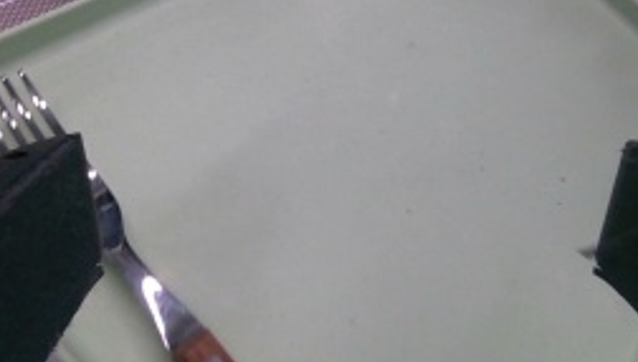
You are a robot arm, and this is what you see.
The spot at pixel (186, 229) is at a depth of 0.191 m.
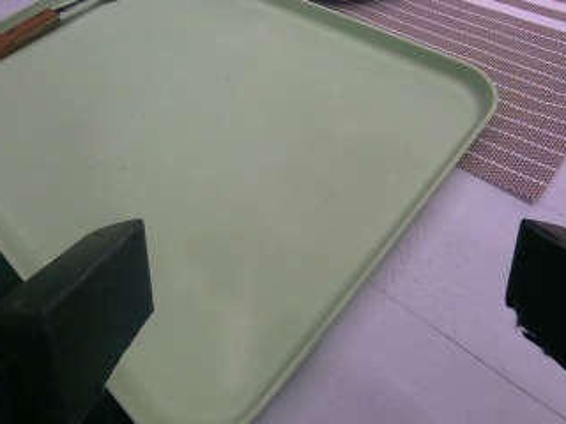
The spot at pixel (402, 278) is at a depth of 0.188 m.
